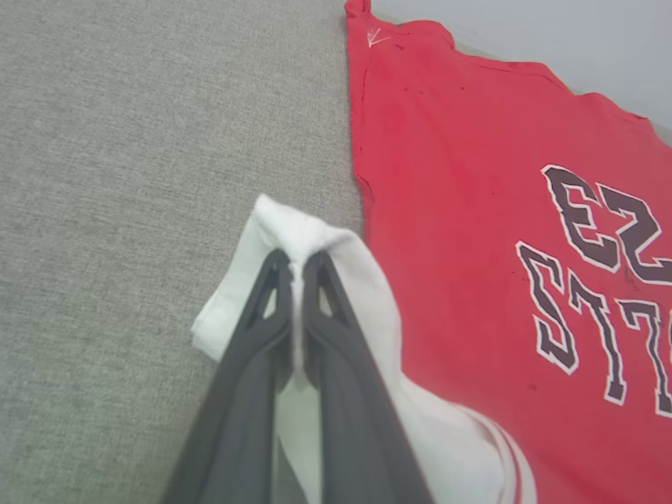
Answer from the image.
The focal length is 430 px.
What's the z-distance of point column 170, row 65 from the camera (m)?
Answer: About 0.233 metres from the camera.
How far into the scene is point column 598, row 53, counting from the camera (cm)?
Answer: 62.0 centimetres from the camera.
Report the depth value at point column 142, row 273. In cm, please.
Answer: The camera is 16.5 centimetres from point column 142, row 273.
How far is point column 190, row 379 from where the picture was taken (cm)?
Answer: I'd estimate 15.4 centimetres.
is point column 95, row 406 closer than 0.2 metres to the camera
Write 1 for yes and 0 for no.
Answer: 1
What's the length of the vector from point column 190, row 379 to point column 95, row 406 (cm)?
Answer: Somewhere around 3.2 centimetres.
